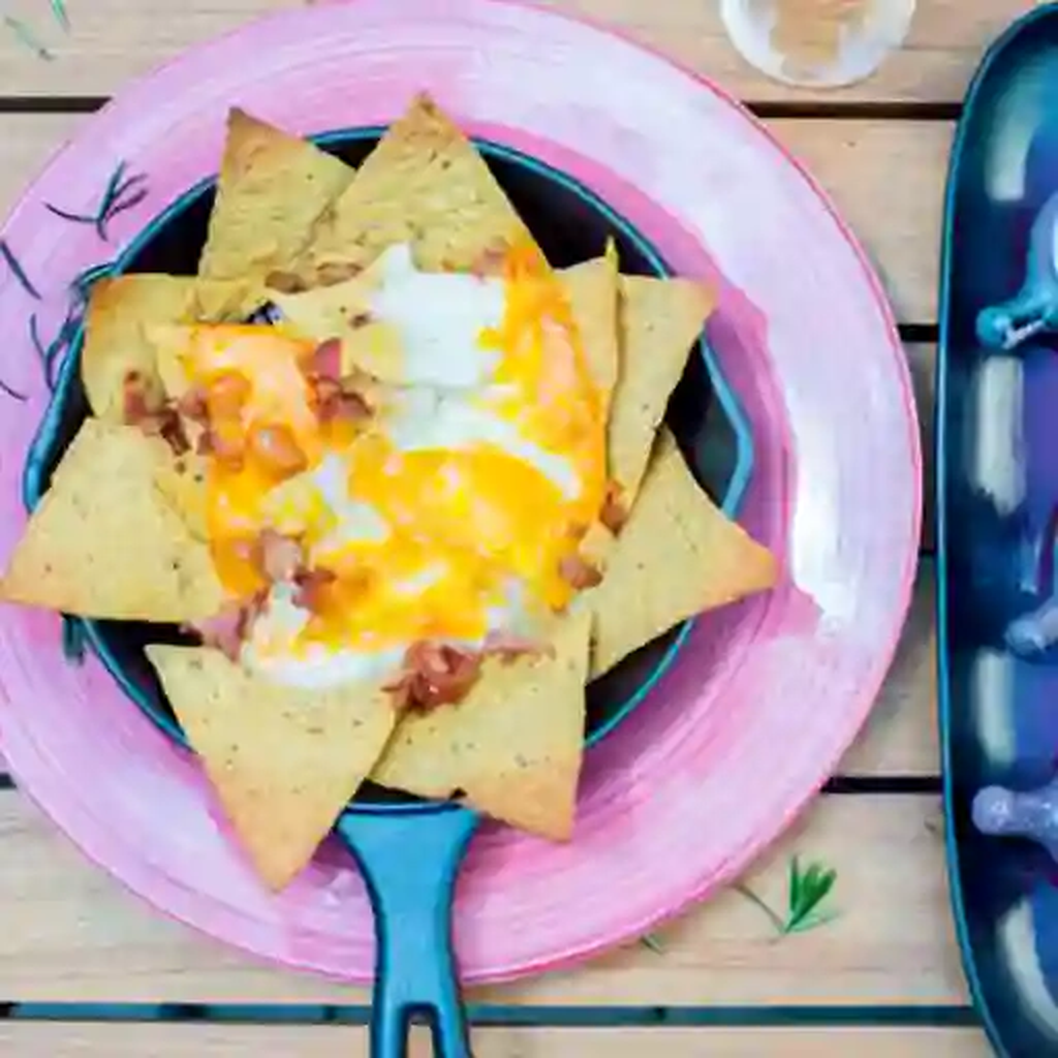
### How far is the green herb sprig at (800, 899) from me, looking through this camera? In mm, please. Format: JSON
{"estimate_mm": 861}

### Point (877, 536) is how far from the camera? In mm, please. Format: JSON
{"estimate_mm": 845}

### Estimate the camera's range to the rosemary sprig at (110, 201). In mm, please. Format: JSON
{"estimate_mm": 858}

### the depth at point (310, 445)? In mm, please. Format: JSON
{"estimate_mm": 791}

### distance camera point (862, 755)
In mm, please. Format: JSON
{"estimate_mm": 867}

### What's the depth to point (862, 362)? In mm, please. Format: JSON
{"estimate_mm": 849}

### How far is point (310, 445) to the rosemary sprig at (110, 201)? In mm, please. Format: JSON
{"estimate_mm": 115}

